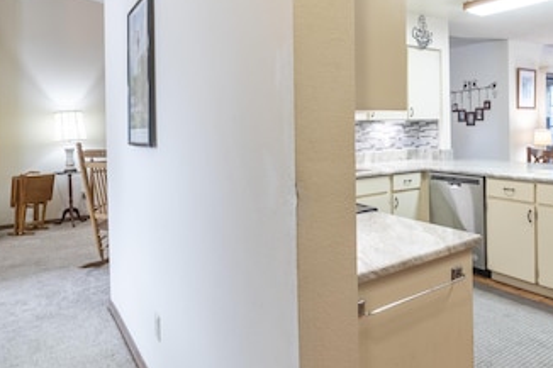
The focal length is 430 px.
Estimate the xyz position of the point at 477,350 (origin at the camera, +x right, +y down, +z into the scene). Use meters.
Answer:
(1.12, 0.91, 2.35)

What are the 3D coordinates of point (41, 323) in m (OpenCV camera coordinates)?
(-1.44, 0.84, 3.25)

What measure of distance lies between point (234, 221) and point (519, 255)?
260 cm

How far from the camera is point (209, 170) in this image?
4.68 ft

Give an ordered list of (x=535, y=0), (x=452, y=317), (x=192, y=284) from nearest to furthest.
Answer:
(x=452, y=317)
(x=192, y=284)
(x=535, y=0)

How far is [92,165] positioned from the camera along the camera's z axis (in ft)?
14.1

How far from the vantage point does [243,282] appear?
1250 millimetres

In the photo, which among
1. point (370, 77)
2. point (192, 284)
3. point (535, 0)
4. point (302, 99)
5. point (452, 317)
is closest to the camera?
point (302, 99)

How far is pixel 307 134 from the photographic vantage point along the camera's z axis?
94 cm

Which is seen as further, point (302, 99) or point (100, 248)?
point (100, 248)

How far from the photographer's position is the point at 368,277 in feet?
3.82

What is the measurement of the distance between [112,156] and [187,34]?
172 centimetres

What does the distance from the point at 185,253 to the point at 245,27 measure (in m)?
0.93

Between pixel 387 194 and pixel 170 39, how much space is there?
243 centimetres

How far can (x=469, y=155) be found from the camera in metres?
6.36

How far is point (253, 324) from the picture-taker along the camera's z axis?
3.96 ft

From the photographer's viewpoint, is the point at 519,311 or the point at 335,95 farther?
the point at 519,311

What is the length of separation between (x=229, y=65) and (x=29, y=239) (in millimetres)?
5056

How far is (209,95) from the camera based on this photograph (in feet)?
4.52

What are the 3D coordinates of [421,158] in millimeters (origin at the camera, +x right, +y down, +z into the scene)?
(1619, -285, 4539)

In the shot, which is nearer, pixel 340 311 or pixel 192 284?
pixel 340 311

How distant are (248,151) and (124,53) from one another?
1.69 metres

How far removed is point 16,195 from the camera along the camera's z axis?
5.73 metres
